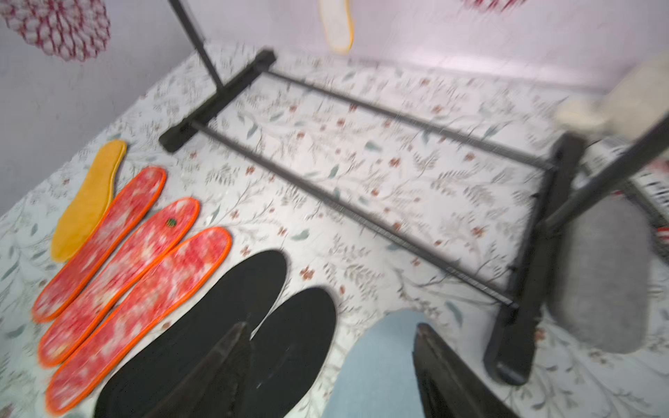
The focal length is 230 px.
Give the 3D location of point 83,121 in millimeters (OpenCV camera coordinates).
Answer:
(-581, -183, 545)

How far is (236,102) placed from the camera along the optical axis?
0.504m

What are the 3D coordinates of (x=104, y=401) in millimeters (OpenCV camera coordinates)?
(-241, 194, 247)

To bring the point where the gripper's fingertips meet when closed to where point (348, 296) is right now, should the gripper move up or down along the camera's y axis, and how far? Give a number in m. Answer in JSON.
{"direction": "down", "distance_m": 0.051}

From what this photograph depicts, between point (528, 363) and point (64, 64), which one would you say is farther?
point (64, 64)

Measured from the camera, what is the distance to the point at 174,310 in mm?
291

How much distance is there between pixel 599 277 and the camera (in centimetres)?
21.8

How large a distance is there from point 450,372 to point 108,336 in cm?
38.5

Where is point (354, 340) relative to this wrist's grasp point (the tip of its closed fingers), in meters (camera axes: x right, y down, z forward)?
(0.024, 0.087, 0.159)

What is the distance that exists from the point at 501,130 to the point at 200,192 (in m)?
0.496

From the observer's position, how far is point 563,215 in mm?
233

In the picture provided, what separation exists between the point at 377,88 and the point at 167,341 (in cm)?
49.8

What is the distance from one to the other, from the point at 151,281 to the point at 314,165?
0.272 m

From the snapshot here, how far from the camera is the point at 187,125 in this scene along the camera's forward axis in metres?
0.450

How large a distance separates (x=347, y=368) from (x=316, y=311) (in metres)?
0.061

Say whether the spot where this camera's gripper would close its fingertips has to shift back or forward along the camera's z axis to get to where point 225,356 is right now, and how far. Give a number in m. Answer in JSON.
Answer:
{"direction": "back", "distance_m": 0.021}

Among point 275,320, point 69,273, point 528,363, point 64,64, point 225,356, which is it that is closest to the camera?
point 225,356

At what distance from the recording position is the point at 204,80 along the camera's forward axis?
1.865 feet

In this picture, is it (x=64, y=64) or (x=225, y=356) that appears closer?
(x=225, y=356)

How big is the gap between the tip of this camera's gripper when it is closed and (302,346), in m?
0.186

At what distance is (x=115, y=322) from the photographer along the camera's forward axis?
28.9cm

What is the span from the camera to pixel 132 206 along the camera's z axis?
38.0 centimetres

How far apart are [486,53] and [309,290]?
1.684ft

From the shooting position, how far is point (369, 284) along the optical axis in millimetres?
280

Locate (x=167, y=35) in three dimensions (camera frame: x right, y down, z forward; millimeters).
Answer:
(-457, -439, 648)

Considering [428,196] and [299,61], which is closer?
[428,196]

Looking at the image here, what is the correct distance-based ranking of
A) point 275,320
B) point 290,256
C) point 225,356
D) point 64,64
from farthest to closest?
point 64,64, point 290,256, point 275,320, point 225,356
